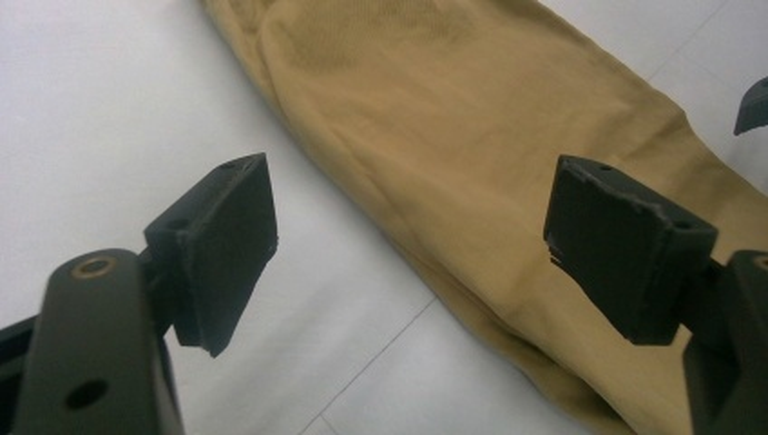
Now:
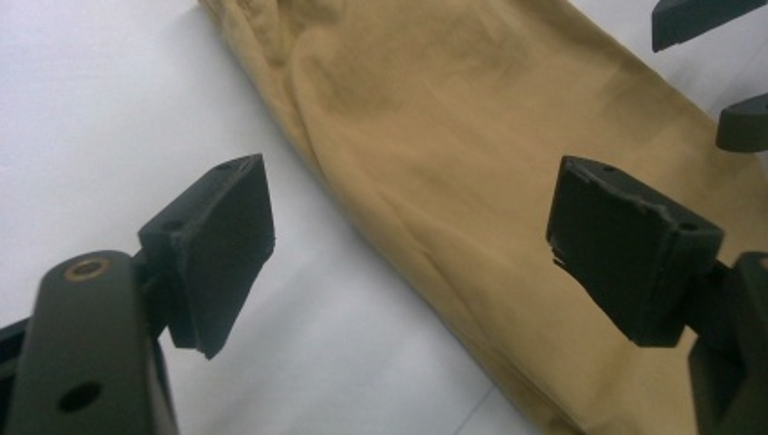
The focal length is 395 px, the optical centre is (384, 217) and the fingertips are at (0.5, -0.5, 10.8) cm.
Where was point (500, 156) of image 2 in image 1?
[443, 105]
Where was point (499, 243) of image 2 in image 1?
[437, 172]
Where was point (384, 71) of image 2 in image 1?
[340, 34]
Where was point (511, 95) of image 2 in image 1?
[457, 57]
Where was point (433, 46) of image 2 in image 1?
[385, 14]
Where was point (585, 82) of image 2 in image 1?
[527, 48]
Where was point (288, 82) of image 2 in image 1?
[259, 44]
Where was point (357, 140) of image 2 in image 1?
[315, 88]
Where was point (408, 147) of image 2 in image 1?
[359, 95]
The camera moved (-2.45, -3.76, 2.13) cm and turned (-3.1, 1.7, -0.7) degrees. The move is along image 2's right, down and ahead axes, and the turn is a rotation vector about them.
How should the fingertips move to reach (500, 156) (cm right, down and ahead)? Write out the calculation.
In image 1: (443, 105)
Lens distortion: small
With the camera's turn undone = (443, 105) rotated by (3.1, -1.7, 0.7) degrees = (433, 83)
Disparity in y = 83 - 156 = -73 px
Pixels from centre = 83 - 217 = -134 px
Depth = (focal length * move down - pixels from centre * move ahead) / disparity = (395 * (-3.76) - (-134) * 2.13) / (-73) = (-1485.2 - (-285.42)) / (-73) = -1199.78 / (-73) = 16.4 cm
Right of the camera = (x - centre x) * depth / focal length = (500 - 384) * 16.4 / 395 = 4.8 cm
Down from the camera = (y - centre y) * depth / focal length = (156 - 217) * 16.4 / 395 = -2.5 cm
Offset = (right, down, depth) - fingertips = (4.8, -2.5, 16.4) - (0.5, -0.5, 10.8) = (4.3, -2.0, 5.6) cm
If I closed now, would that point be between the fingertips? no
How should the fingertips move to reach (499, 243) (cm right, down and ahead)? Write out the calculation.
In image 1: (437, 172)
Lens distortion: small
With the camera's turn undone = (437, 172) rotated by (3.1, -1.7, 0.7) degrees = (426, 151)
Disparity in y = 151 - 243 = -92 px
Pixels from centre = 151 - 217 = -66 px
Depth = (focal length * move down - pixels from centre * move ahead) / disparity = (395 * (-3.76) - (-66) * 2.13) / (-92) = (-1485.2 - (-140.58)) / (-92) = -1344.62 / (-92) = 14.6 cm
Right of the camera = (x - centre x) * depth / focal length = (499 - 384) * 14.6 / 395 = 4.3 cm
Down from the camera = (y - centre y) * depth / focal length = (243 - 217) * 14.6 / 395 = 1.0 cm
Offset = (right, down, depth) - fingertips = (4.3, 1.0, 14.6) - (0.5, -0.5, 10.8) = (3.8, 1.5, 3.8) cm
If I closed now, would that point be between the fingertips? no
